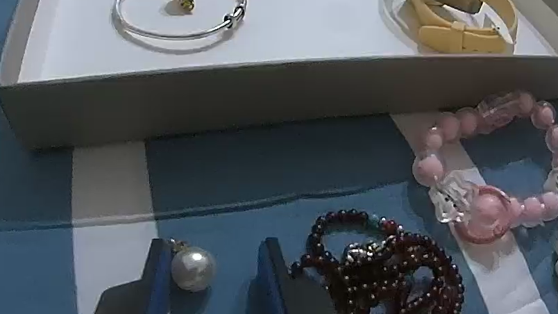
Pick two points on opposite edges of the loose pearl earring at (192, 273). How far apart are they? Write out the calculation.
Actual span ≈ 1.4 cm
Opposite edges: (192, 246), (192, 292)
Span in pixels = 292 - 246 = 46 px
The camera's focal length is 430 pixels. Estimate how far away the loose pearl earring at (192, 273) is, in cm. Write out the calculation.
Depth = focal length * actual span / span in pixels = 430 * 1.4 / 46 = 13.1 cm
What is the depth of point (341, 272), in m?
0.12
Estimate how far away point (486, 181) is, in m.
0.15
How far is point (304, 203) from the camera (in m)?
0.14
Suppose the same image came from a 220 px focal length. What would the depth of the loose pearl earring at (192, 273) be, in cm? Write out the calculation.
Depth = focal length * actual span / span in pixels = 220 * 1.4 / 46 = 6.7 cm
